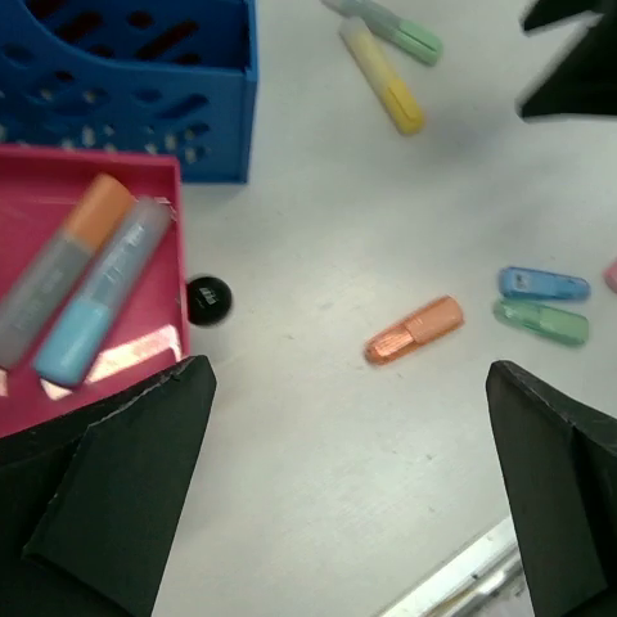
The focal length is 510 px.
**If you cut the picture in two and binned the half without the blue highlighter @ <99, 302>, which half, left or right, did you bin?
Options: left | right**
right

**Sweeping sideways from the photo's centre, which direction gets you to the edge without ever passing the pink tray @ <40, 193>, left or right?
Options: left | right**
right

